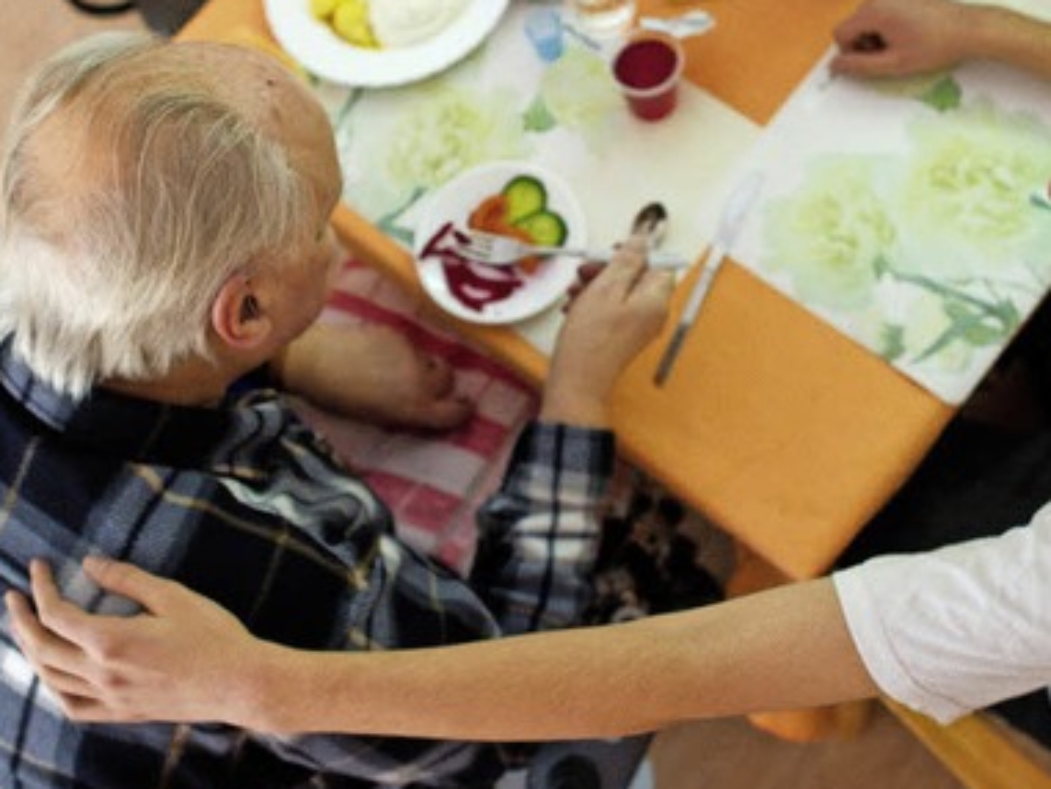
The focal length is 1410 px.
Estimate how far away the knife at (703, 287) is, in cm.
137.5
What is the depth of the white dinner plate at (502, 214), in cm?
139.6
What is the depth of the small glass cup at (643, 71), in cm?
142.2
